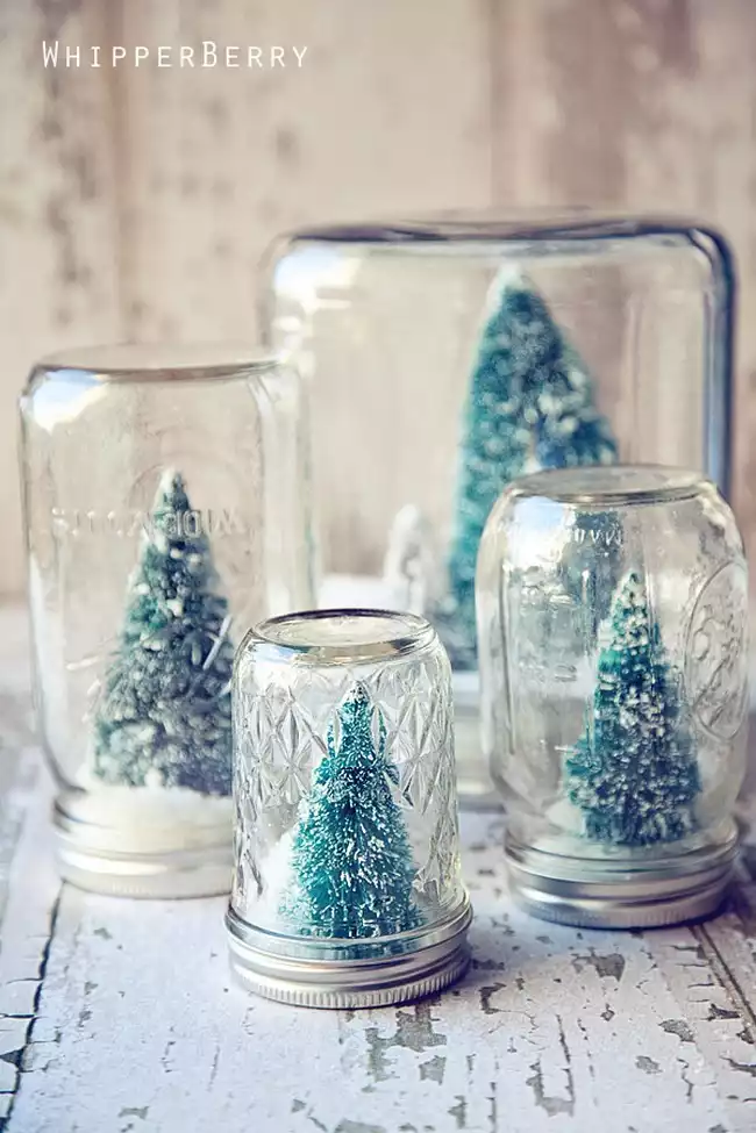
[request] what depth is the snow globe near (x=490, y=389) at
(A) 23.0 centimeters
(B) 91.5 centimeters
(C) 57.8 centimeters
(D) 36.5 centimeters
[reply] (B) 91.5 centimeters
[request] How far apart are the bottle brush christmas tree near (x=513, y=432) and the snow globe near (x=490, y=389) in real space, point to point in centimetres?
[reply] 1.7 centimeters
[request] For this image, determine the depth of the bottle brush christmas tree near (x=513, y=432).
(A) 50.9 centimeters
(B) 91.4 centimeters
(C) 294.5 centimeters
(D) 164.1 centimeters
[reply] (B) 91.4 centimeters
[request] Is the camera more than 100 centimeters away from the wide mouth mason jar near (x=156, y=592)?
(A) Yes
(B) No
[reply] (B) No
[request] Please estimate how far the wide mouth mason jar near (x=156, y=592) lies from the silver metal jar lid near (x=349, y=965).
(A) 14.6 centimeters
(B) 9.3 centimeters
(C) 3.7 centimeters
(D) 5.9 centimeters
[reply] (A) 14.6 centimeters
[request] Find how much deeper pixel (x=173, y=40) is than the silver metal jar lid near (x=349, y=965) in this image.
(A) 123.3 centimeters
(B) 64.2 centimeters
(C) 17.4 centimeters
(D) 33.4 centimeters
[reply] (D) 33.4 centimeters
